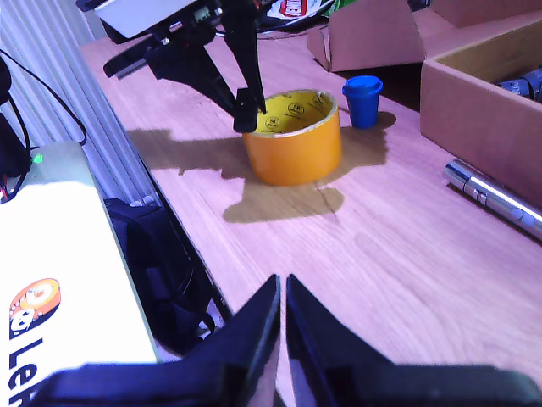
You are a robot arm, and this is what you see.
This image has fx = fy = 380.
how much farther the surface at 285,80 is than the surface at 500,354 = 32.2 centimetres
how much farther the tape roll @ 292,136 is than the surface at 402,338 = 9.1 centimetres
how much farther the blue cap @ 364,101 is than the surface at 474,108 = 7.9 centimetres
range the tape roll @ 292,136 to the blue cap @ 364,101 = 9.9 centimetres
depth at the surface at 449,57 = 31.7 centimetres
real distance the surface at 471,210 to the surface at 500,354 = 10.7 centimetres
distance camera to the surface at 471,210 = 26.9 centimetres
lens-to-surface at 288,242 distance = 27.9 centimetres
